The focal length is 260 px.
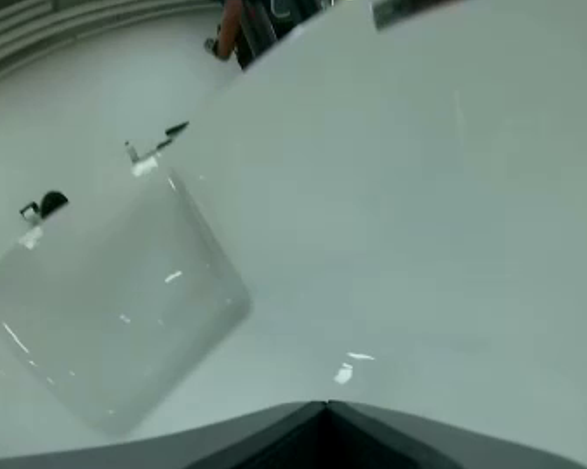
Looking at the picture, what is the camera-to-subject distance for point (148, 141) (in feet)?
8.762

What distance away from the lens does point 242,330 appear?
22.38 inches

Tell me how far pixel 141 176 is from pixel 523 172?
0.742m

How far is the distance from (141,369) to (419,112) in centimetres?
69.6

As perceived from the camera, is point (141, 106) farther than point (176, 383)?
Yes

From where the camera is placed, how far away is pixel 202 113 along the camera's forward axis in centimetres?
47.3

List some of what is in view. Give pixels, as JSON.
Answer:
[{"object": "bare tub wall", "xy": [551, 233]}]

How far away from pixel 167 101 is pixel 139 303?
2.959m

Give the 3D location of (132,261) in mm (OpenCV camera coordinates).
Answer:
(-382, 54, 578)

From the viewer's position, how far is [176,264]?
614 mm

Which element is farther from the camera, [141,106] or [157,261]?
[141,106]

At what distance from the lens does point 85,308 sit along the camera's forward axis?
0.508m

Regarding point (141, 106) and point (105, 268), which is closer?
point (105, 268)

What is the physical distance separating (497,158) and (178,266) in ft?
2.098

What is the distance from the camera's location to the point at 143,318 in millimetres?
556

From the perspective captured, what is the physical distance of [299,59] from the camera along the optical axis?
270 mm

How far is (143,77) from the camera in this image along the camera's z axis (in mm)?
2574

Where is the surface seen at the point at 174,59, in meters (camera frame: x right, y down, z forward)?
(-1.403, -2.055, 2.760)
